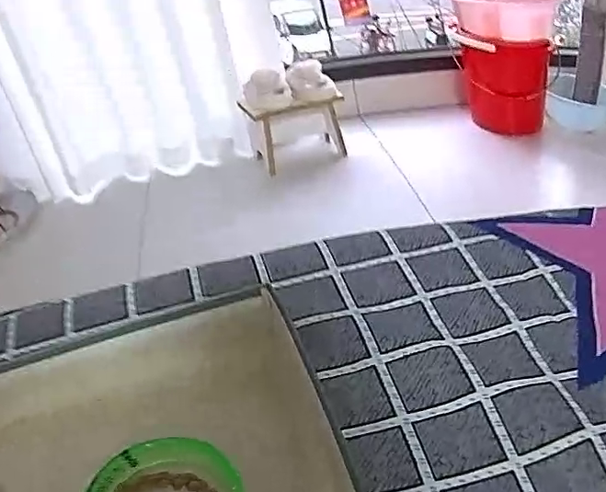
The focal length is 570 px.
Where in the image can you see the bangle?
(227, 476)

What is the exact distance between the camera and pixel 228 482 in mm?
212

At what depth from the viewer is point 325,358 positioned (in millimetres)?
294

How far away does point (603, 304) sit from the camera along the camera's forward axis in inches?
12.16

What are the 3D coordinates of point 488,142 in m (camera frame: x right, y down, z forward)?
(0.597, -0.351, 1.720)

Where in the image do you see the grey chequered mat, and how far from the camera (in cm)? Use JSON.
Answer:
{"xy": [521, 467], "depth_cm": 23.0}

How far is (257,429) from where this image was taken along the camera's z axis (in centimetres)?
25.7

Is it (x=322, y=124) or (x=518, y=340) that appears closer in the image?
(x=518, y=340)

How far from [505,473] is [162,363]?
0.599ft

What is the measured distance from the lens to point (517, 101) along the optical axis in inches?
65.60

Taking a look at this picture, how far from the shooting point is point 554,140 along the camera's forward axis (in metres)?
1.718

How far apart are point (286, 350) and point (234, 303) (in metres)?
0.037

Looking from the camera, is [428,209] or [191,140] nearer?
[428,209]

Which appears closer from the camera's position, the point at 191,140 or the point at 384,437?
the point at 384,437

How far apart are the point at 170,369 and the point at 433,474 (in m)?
0.147

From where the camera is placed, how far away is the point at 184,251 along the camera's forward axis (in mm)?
1415

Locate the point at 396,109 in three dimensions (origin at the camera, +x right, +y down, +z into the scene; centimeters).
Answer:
(34.3, -48.2, 193.9)

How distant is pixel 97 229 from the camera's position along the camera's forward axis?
5.164ft

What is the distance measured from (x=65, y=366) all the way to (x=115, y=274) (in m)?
1.148
